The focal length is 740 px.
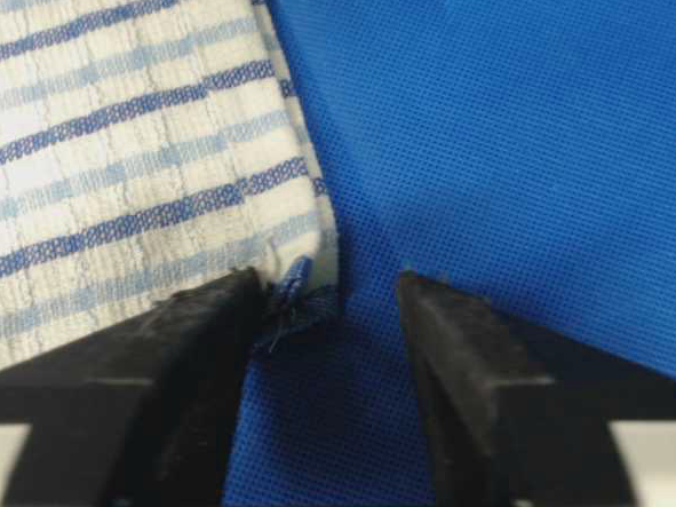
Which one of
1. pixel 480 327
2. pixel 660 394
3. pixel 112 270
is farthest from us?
pixel 112 270

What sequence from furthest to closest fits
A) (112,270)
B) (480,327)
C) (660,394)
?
1. (112,270)
2. (480,327)
3. (660,394)

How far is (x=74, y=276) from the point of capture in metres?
0.160

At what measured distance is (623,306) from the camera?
6.61 inches

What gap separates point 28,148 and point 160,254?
41mm

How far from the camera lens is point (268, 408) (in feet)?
0.534

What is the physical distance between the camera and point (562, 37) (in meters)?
0.186

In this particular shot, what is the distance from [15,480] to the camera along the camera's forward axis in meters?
0.077

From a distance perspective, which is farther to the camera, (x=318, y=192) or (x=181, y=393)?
(x=318, y=192)

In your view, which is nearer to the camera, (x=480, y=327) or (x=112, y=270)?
(x=480, y=327)

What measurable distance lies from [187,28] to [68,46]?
0.028 metres

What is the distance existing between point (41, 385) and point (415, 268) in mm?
98

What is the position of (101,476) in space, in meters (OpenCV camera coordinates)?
(-0.025, 0.023, 0.077)

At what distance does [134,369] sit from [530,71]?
12.9 cm

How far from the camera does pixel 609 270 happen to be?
0.170 meters

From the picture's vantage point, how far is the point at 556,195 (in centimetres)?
17.5

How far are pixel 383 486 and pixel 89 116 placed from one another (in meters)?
0.106

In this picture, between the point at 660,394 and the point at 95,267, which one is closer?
the point at 660,394

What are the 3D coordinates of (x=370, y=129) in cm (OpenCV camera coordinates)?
(0.8, -3.0, 17.8)

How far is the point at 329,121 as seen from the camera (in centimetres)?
17.9

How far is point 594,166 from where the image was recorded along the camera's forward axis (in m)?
0.177

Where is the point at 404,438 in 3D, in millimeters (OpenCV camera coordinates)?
(14, 40, 161)

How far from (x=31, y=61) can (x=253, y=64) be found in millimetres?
52
